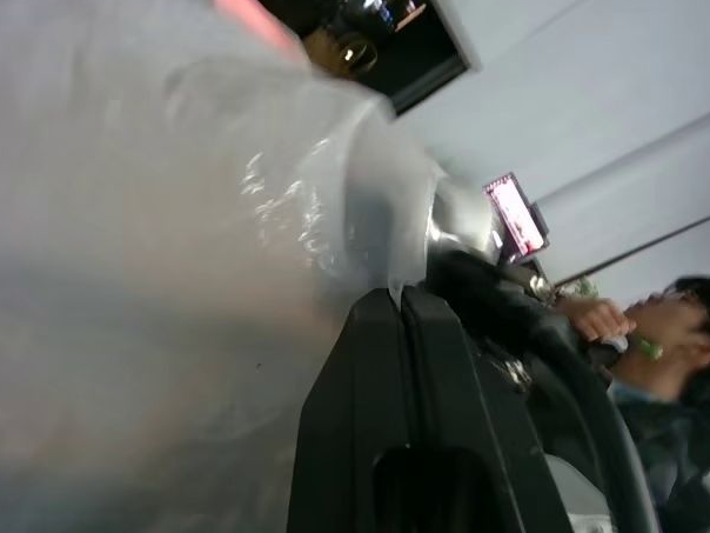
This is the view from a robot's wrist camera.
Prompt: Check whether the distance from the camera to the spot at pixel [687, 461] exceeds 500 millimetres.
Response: Yes.

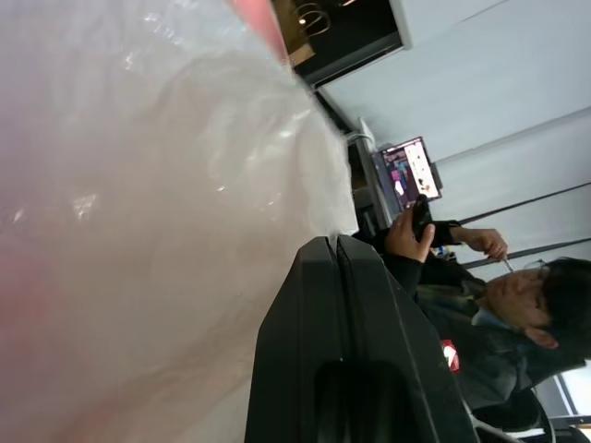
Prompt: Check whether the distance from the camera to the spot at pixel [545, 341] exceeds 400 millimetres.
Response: Yes.

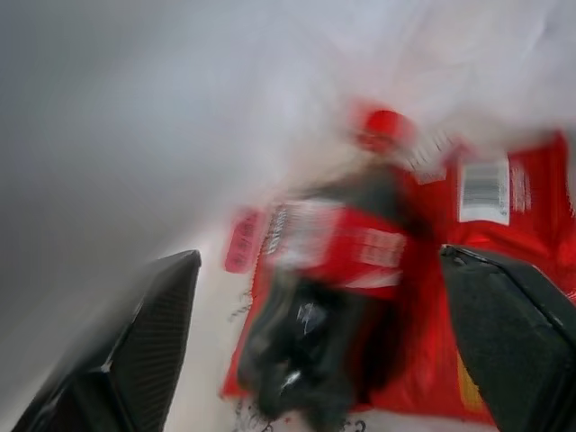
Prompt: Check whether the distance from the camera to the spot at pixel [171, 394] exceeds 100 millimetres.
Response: No.

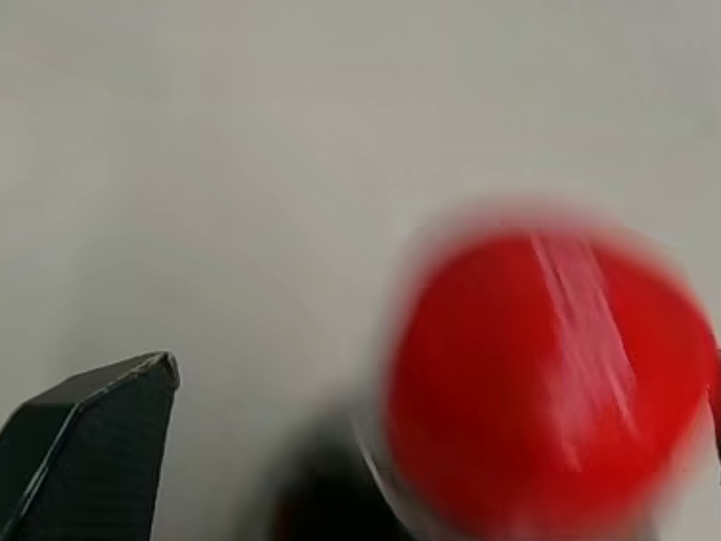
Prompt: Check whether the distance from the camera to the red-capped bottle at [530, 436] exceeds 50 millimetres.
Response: Yes.

